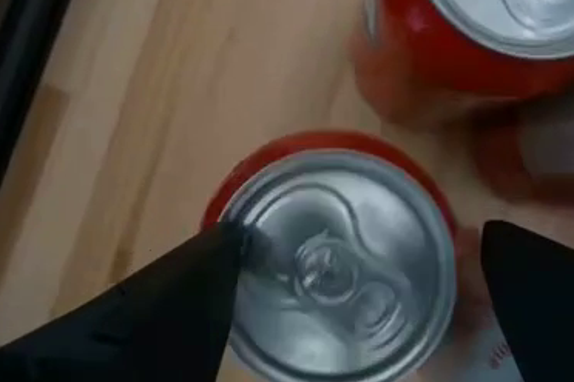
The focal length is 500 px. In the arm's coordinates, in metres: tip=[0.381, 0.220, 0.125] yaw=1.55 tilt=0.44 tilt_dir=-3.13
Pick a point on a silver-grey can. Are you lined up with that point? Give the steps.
Silver-grey can: pixel (347, 276)
Going straight down, the gripper lands at: (355, 245)
Error right in the image ≈ -0.002 m
Error up in the image ≈ -0.006 m
Image right, in the arm's axes = (cos(yaw), sin(yaw)) = (cos(1.55), sin(1.55)) = (0.021, 1.000)
Image up, in the arm's axes = (-sin(yaw), cos(yaw)) = (-1.000, 0.021)
Move = error right × image right + error up × image up = -0.002 × (0.021, 1.000) + (-0.006) × (-1.000, 0.021) = (0.006, -0.002) m
Target = tip + move = (0.381, 0.220) + (0.006, -0.002) = (0.387, 0.218) m
Length of the move = √(0.006² + (-0.002)²) = 0.006 m
Lined up (within 0.02 m)? 0.006 < 0.02, so yes
